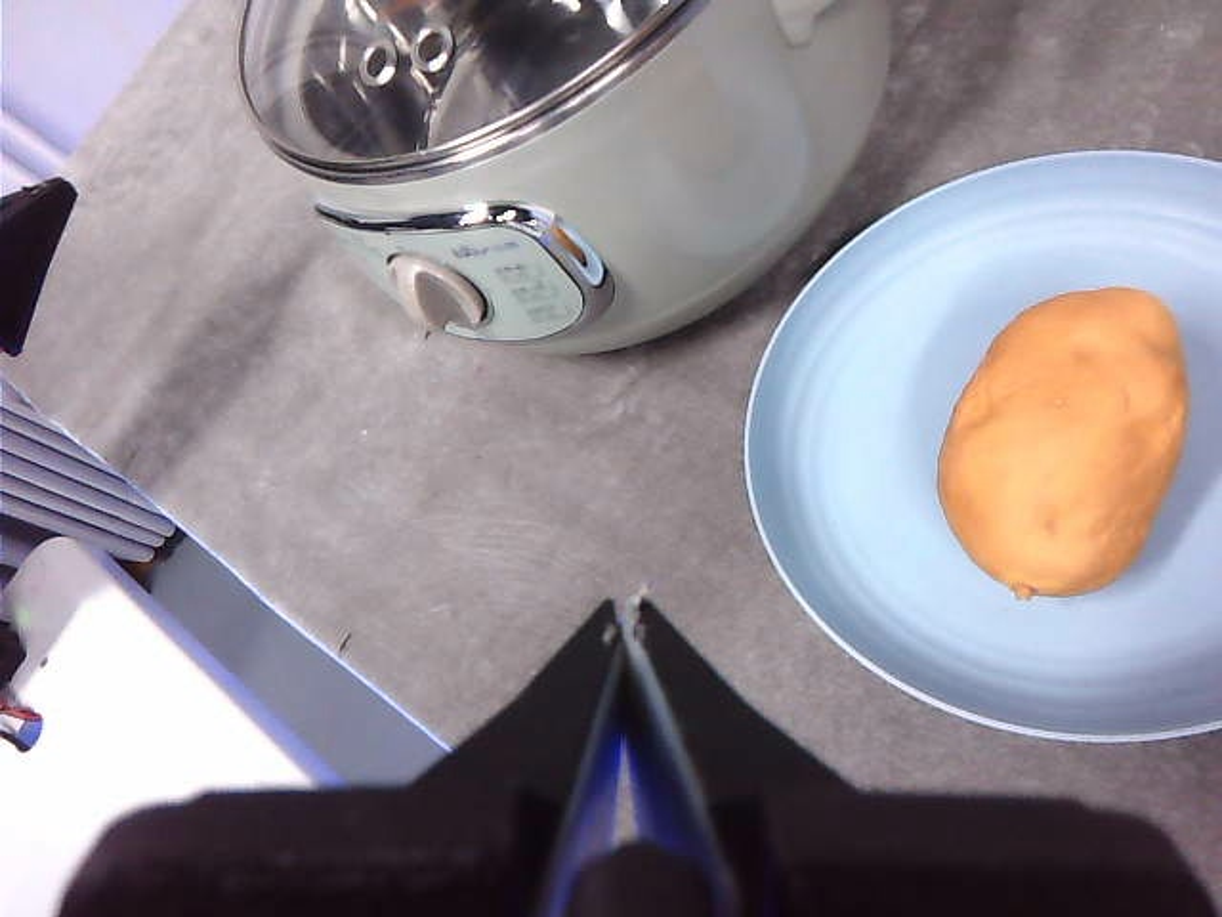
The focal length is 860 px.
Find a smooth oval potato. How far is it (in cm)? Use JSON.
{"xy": [1062, 444], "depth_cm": 23.5}
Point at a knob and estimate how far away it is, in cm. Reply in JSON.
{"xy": [440, 297], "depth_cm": 32.1}
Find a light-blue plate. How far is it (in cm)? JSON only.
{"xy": [875, 348], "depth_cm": 33.0}
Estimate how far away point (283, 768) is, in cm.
36.8
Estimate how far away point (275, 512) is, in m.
0.437
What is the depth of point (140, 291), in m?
0.575
